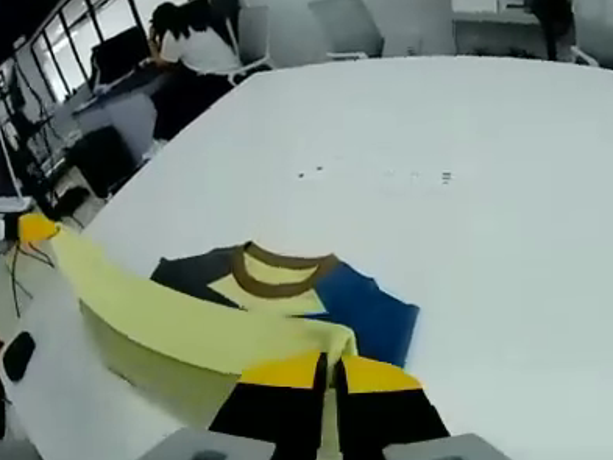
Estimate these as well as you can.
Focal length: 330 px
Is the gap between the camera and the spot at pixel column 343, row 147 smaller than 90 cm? yes
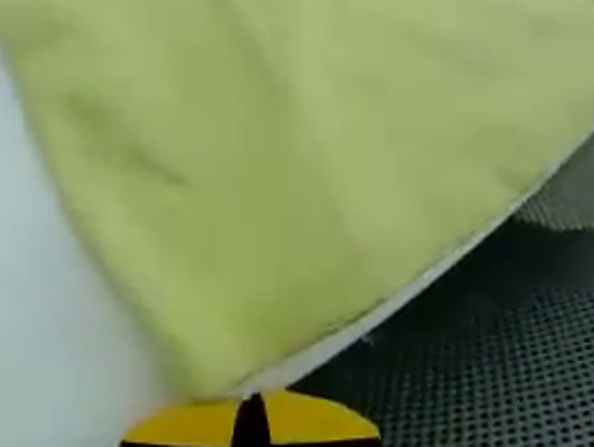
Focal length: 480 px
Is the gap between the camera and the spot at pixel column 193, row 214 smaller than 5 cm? no
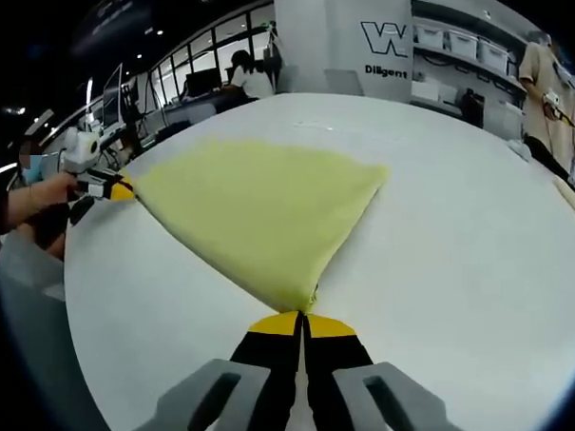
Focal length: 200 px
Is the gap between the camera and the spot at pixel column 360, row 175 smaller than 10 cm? no
